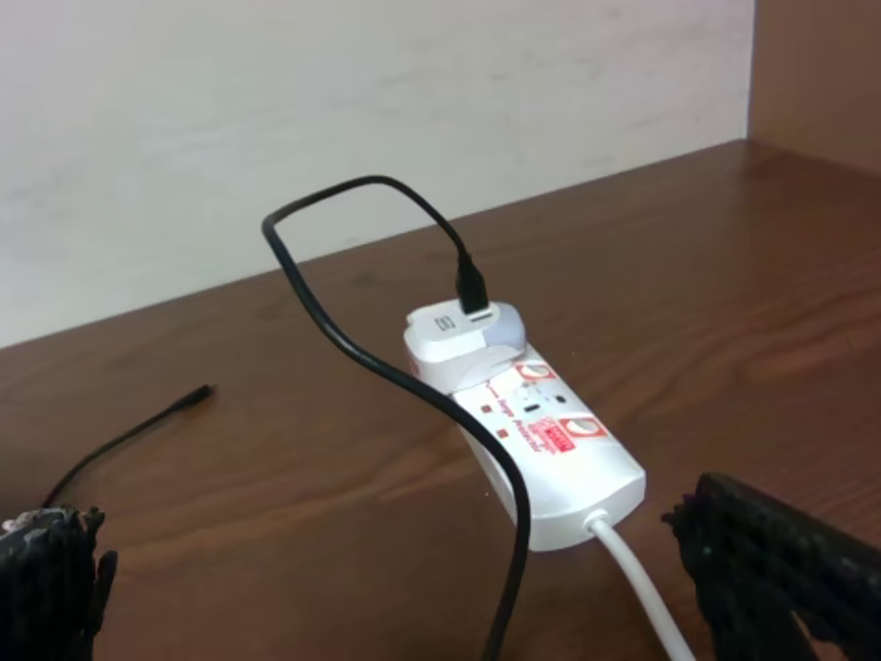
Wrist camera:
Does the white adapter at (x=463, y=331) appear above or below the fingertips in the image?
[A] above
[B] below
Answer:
A
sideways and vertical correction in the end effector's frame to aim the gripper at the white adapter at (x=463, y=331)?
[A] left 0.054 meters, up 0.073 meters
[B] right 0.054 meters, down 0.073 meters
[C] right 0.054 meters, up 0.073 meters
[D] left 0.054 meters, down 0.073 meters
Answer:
B
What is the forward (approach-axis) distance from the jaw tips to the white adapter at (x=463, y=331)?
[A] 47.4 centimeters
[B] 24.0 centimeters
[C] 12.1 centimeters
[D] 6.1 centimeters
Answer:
B
